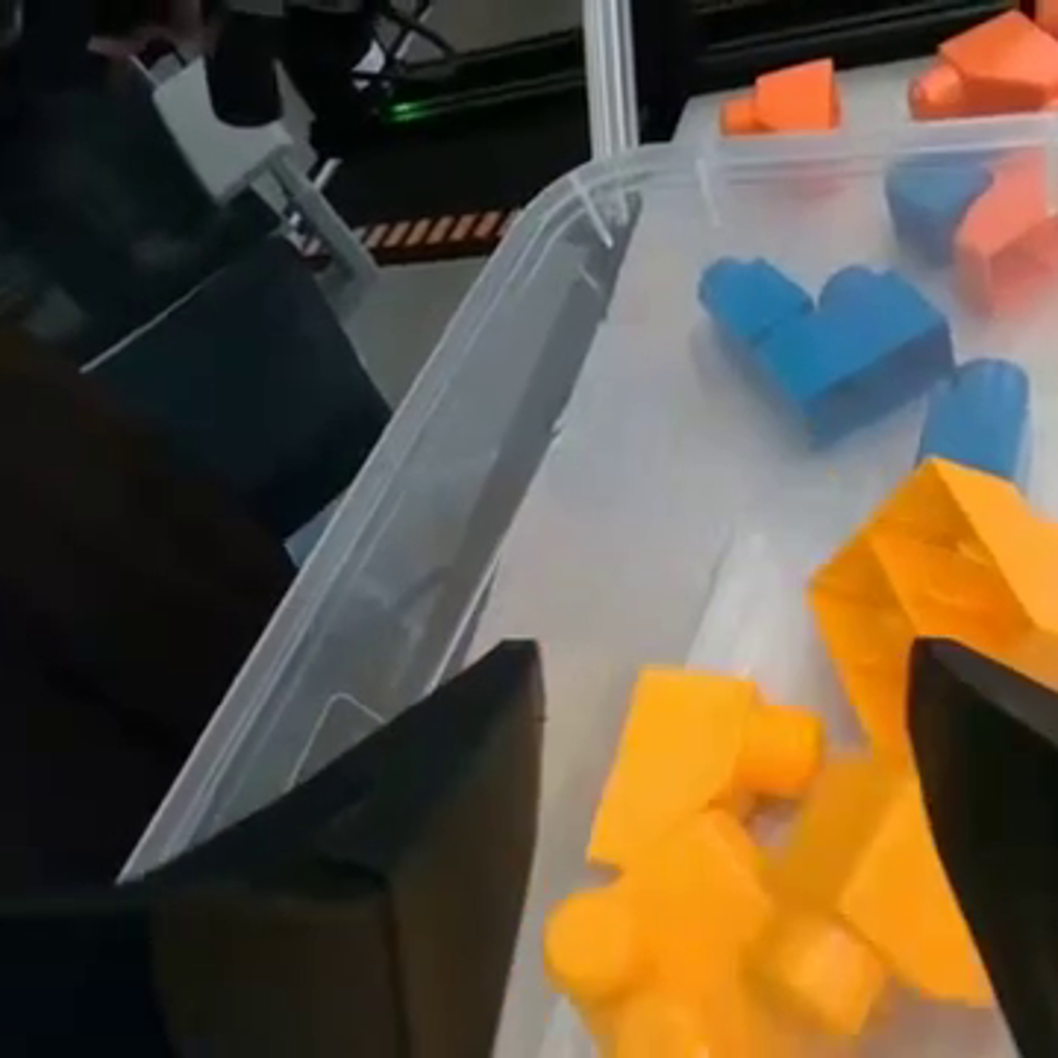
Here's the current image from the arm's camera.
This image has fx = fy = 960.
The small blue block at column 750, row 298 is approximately 3.4 cm in width.
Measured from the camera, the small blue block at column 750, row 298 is 39.5 cm away.
